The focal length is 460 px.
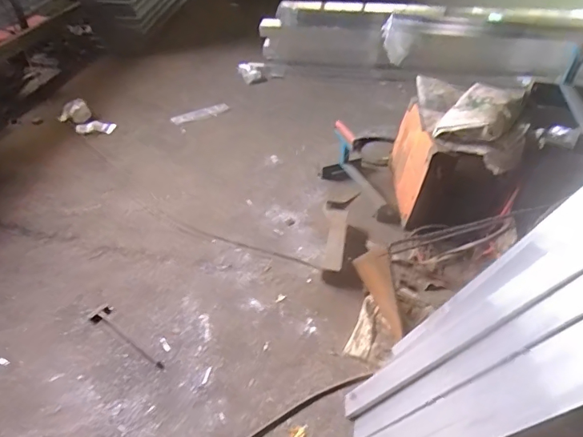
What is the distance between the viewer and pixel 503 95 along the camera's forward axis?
6.801ft

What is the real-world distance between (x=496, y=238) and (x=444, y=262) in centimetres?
22.8

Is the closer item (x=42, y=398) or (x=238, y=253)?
(x=42, y=398)

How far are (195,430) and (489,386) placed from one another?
910 mm

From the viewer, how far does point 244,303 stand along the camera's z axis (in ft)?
5.905

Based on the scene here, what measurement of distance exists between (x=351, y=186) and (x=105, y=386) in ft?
4.744

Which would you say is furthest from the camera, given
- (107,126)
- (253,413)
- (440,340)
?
(107,126)

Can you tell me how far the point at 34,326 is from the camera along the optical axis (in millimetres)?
1688

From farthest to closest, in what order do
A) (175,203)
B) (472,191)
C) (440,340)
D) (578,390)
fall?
(175,203)
(472,191)
(440,340)
(578,390)

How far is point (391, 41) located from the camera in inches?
78.97

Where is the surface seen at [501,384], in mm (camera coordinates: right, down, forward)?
(460, 365, 1017)

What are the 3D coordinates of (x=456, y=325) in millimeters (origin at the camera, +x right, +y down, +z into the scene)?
(435, 282, 1218)

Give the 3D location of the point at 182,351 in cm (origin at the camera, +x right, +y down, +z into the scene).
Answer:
(-39.6, 48.3, 164.0)

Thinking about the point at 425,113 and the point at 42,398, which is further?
the point at 425,113

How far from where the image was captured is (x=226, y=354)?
65.04 inches

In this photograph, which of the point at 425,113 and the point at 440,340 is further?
the point at 425,113

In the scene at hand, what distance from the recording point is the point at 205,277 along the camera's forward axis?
6.171 ft

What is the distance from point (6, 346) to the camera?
63.97 inches

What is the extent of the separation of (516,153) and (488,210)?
0.842ft

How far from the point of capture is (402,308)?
1777 millimetres

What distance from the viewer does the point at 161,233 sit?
2.020m

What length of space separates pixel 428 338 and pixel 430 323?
0.111 m

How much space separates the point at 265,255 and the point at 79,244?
0.801 metres
